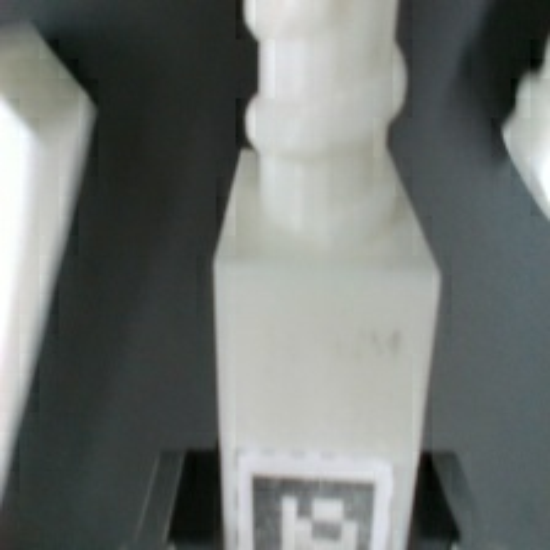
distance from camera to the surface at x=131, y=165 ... 5 inches
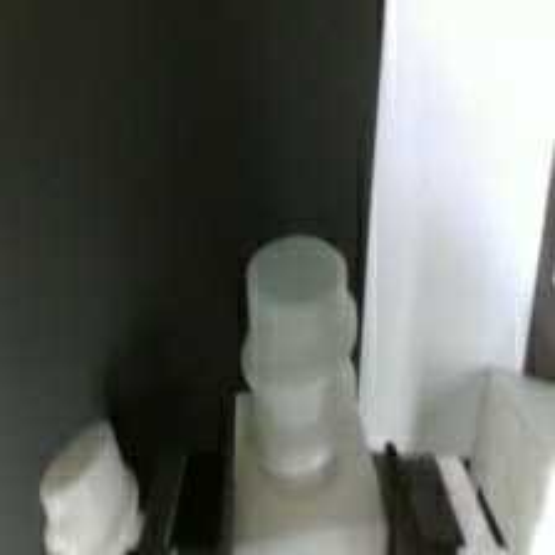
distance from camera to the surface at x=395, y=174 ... 5 inches
